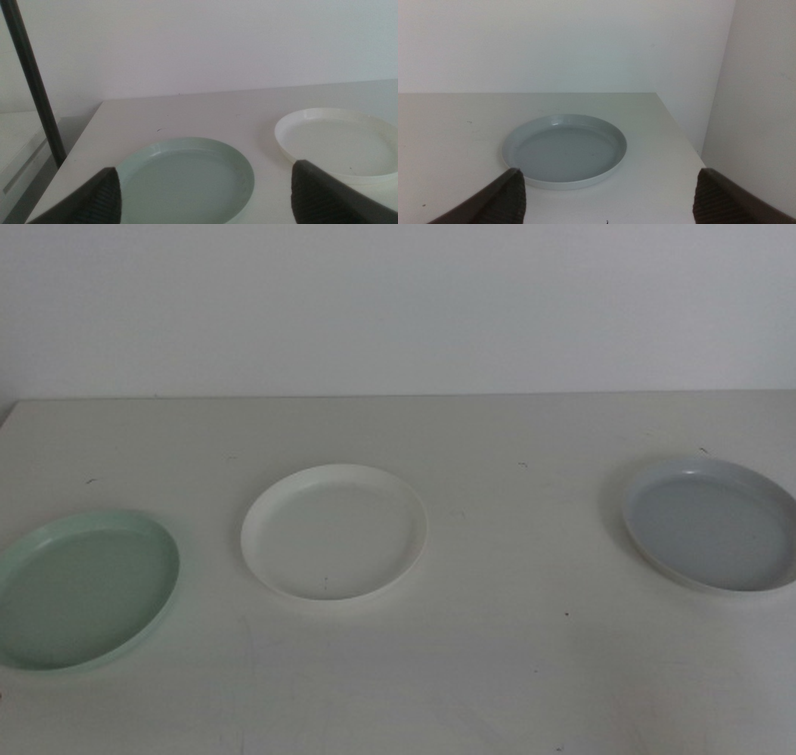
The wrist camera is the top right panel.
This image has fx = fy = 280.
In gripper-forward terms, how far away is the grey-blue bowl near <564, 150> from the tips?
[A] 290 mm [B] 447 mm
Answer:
A
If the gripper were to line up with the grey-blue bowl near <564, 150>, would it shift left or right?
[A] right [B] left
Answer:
B
